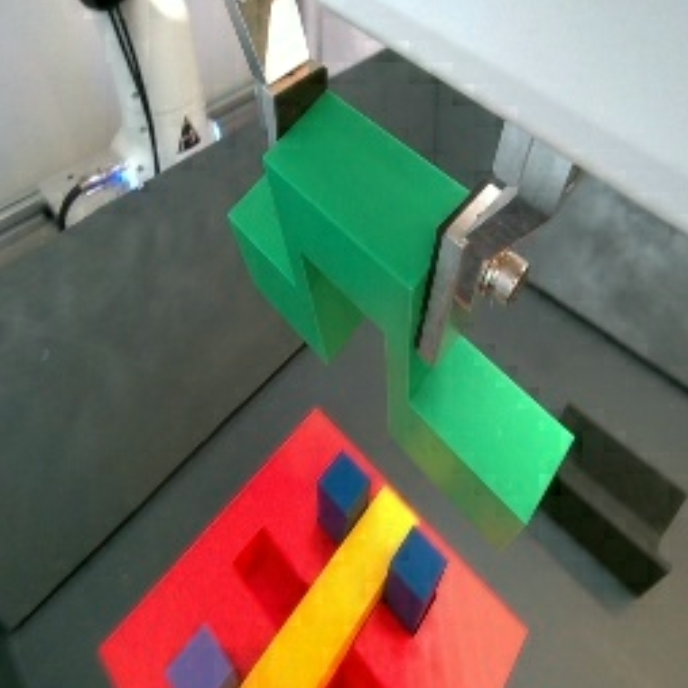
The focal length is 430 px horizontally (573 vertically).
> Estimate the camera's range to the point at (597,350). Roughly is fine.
55 centimetres
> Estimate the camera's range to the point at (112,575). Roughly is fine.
39 centimetres
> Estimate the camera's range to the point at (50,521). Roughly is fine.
37 centimetres
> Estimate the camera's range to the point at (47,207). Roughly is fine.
68 centimetres
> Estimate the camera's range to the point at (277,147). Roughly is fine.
14 centimetres
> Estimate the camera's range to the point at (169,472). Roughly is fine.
43 centimetres
